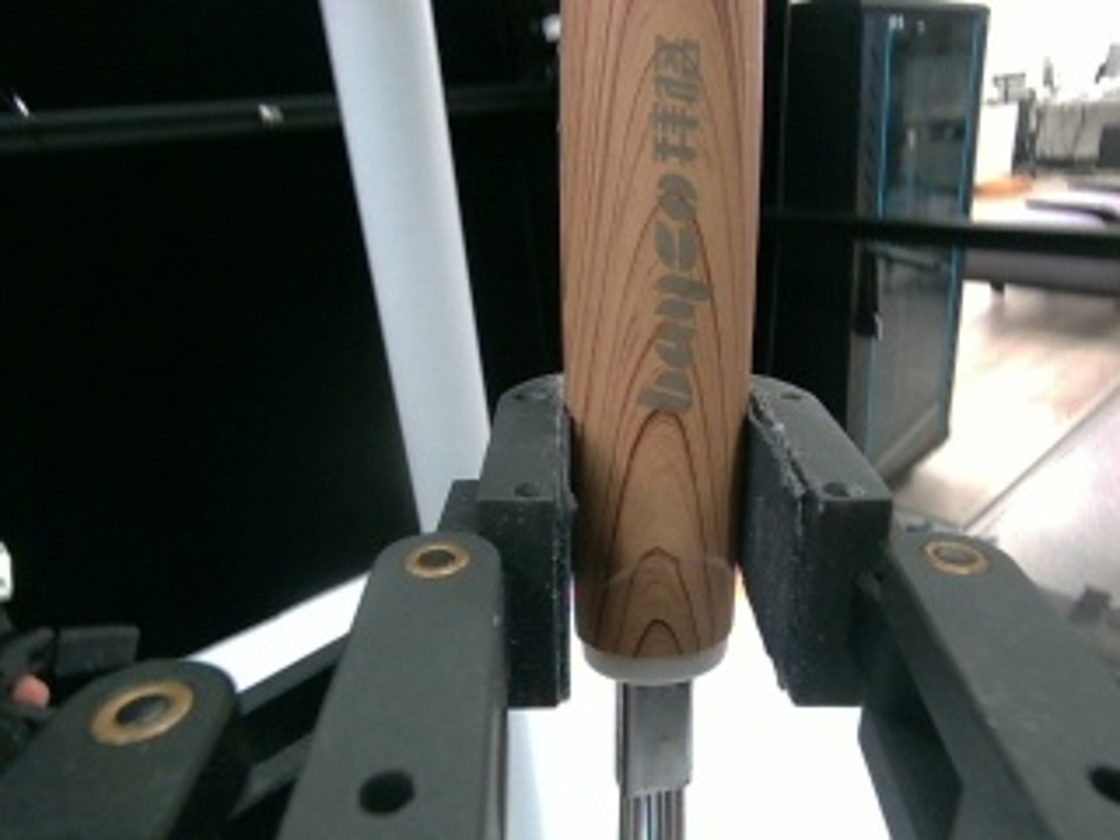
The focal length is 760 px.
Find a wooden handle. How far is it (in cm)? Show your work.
Location: (659, 316)
Opposite edges: (565, 341), (750, 341)
Size in pixels = 750 - 565 = 185 px
Actual size: about 2.3 cm
Depth = focal length * actual size / size in pixels = 760 * 2.3 / 185 = 9.4 cm
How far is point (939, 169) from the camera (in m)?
1.73
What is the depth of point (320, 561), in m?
1.25
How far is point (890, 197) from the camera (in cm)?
156.0
